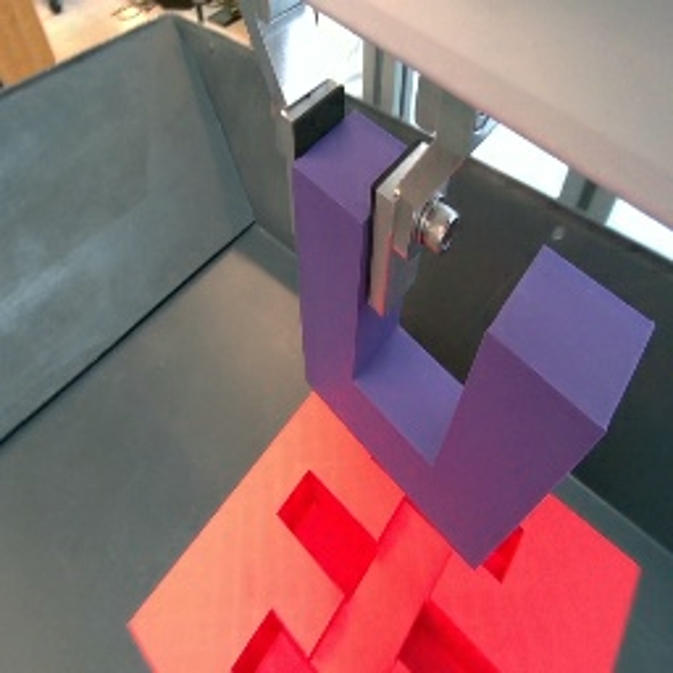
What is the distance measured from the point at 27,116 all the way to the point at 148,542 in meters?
0.337

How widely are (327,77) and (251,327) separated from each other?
31.9cm

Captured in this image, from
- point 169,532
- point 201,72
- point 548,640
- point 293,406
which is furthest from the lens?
point 201,72

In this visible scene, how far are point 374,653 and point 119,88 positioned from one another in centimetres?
48.4

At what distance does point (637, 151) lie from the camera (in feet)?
0.188

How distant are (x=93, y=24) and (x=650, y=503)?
9.728 feet

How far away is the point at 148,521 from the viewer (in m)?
0.337

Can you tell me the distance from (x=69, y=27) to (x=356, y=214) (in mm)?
2976

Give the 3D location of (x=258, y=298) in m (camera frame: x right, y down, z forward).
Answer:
(-0.078, -0.032, 0.457)

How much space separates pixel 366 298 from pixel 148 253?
0.378 m

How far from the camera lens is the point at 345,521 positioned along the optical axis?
297 millimetres

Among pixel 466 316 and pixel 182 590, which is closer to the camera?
pixel 182 590

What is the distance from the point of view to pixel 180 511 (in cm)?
34.1

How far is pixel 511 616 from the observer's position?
24.7 centimetres

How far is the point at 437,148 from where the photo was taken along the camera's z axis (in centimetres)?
11.1

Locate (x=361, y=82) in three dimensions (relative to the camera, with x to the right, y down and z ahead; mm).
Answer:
(34, -198, 424)

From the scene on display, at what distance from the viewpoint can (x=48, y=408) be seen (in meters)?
0.395

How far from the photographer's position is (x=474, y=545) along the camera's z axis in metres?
0.165

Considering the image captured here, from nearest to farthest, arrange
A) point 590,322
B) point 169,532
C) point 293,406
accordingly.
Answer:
1. point 590,322
2. point 169,532
3. point 293,406

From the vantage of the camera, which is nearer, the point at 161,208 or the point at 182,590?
the point at 182,590

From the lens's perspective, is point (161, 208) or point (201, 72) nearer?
point (161, 208)

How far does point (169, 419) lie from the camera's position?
15.16 inches

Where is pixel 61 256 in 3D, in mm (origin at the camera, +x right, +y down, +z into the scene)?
(-269, -60, 409)
